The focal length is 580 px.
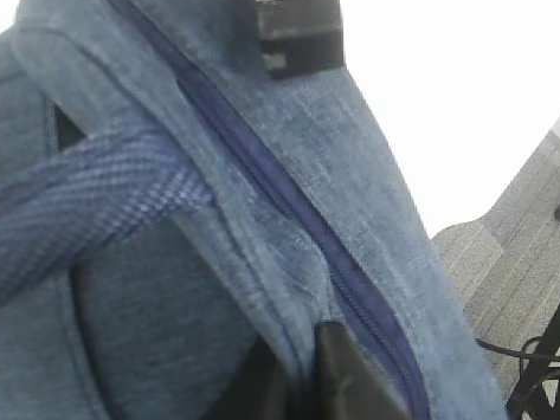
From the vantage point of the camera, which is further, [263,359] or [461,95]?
[461,95]

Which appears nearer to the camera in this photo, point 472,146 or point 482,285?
point 472,146

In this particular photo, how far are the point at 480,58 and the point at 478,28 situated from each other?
0.03 meters

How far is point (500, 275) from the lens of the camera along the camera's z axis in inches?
53.27

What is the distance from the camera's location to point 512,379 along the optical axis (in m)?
1.30

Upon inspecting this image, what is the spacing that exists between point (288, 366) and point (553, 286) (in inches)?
57.88

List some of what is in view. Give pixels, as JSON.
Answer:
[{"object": "bag", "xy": [150, 301]}]

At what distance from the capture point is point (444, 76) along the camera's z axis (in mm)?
496

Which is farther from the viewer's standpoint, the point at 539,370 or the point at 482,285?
the point at 482,285

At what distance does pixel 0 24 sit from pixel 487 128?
38.1cm

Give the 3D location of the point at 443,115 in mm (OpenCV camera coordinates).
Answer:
(138, -80, 488)

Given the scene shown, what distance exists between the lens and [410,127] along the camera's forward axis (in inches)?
18.61

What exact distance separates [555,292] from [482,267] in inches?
8.65

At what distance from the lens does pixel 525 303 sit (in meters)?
1.36

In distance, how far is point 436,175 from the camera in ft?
1.56

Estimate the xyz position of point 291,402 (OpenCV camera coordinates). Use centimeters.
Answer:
(0.2, 3.0, 9.1)

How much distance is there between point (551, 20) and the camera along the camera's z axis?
55.8 centimetres

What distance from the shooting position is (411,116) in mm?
475
